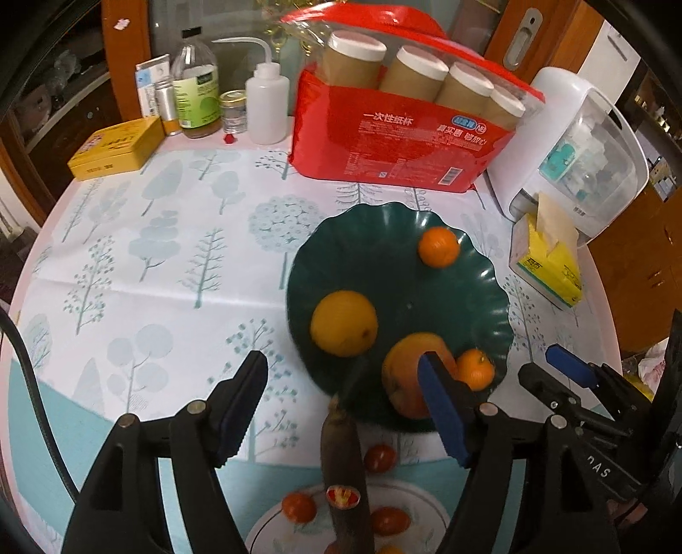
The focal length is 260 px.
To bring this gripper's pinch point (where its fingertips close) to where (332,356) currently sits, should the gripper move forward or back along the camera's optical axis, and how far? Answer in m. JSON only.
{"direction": "forward", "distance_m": 0.082}

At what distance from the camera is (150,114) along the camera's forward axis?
29.6 centimetres

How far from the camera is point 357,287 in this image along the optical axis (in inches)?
9.95

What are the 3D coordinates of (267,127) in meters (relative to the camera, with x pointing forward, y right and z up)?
(0.320, -0.104, 0.235)

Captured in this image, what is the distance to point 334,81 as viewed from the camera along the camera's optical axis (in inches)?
7.24

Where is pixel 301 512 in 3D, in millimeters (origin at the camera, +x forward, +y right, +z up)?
(143, -29, -170)

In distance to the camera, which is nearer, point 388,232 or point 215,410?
point 215,410

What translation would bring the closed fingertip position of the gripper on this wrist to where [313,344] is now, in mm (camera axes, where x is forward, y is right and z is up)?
(78, -20, -10)

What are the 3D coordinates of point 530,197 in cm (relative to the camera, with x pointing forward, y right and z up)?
(30.2, 29.0, 13.8)

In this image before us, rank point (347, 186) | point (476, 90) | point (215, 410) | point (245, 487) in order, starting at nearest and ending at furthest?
point (215, 410) → point (245, 487) → point (476, 90) → point (347, 186)

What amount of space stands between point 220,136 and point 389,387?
42.8cm

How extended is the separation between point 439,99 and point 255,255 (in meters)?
0.264

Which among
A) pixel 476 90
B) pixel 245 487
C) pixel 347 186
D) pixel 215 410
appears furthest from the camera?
pixel 347 186

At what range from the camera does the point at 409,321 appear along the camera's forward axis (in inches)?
9.73

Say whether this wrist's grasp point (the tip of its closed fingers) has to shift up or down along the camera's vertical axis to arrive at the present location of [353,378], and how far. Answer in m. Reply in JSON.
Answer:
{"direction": "down", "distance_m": 0.036}

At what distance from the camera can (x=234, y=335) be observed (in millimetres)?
219

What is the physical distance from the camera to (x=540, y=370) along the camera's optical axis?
13.3cm

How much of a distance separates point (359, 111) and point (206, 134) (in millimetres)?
278

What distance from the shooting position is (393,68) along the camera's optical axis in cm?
18.4

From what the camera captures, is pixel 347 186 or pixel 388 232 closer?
pixel 388 232

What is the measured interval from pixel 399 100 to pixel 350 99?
0.157ft

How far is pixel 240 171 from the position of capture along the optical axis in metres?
0.309

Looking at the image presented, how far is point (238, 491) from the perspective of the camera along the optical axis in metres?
0.158

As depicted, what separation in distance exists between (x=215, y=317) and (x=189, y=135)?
1.074 feet

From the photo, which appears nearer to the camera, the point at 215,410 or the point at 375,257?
the point at 215,410

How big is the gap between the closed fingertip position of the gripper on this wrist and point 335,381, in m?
0.078

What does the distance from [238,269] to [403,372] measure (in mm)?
180
